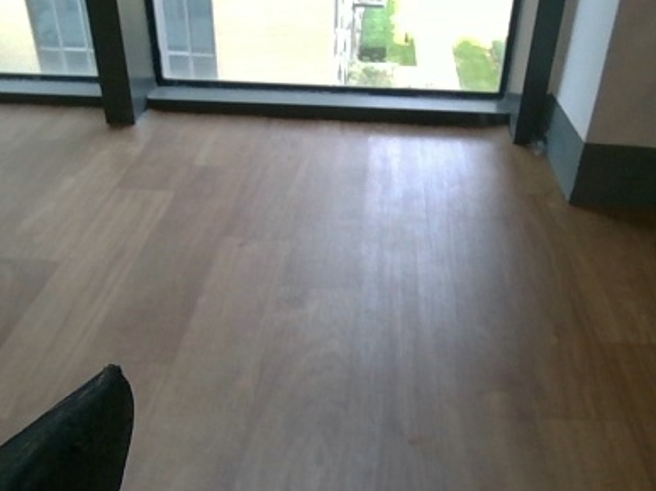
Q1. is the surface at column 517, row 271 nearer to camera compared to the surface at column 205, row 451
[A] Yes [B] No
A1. [B] No

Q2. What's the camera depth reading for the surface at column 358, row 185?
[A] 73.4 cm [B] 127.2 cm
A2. [B] 127.2 cm

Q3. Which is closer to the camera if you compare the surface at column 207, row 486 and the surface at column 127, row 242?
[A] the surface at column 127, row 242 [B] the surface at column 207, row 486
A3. [B] the surface at column 207, row 486

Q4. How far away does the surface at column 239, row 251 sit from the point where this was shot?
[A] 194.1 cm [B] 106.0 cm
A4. [B] 106.0 cm

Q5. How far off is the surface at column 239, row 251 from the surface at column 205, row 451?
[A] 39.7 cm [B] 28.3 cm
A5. [A] 39.7 cm

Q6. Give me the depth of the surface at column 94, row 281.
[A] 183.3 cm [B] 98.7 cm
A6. [B] 98.7 cm

